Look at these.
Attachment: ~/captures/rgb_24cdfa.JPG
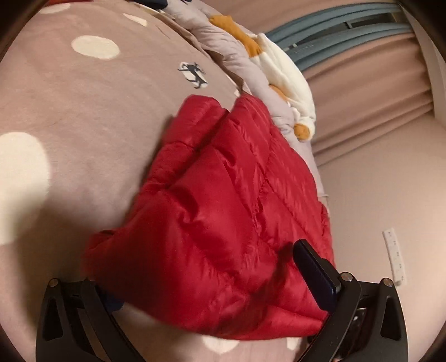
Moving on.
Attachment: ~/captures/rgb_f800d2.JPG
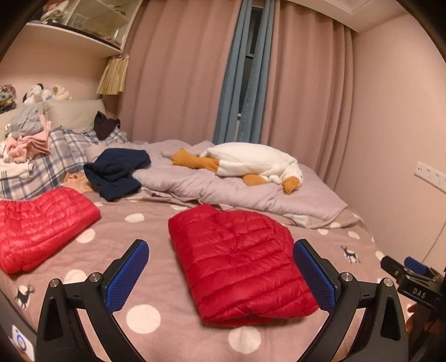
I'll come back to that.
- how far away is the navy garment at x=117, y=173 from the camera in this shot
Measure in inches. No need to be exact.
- 25 in
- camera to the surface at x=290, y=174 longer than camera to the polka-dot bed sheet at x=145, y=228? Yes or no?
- Yes
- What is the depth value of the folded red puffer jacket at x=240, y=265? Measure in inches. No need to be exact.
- 10 in
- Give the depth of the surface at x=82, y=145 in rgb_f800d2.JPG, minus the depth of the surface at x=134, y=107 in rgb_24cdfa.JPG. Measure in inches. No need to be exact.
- 25 in
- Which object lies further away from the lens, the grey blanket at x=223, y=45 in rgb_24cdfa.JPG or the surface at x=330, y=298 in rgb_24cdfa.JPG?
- The grey blanket at x=223, y=45 in rgb_24cdfa.JPG
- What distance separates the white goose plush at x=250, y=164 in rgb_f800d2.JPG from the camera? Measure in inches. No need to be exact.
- 32 in
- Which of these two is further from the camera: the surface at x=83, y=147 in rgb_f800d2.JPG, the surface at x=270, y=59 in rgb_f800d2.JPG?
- The surface at x=270, y=59 in rgb_f800d2.JPG
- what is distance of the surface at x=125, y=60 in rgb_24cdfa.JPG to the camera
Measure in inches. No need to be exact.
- 5 in
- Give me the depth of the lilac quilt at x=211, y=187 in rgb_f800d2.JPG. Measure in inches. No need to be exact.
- 26 in
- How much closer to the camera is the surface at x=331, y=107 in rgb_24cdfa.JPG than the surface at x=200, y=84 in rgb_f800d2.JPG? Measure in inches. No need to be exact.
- 8 in
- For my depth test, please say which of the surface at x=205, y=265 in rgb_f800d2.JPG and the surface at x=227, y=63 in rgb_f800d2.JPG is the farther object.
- The surface at x=227, y=63 in rgb_f800d2.JPG
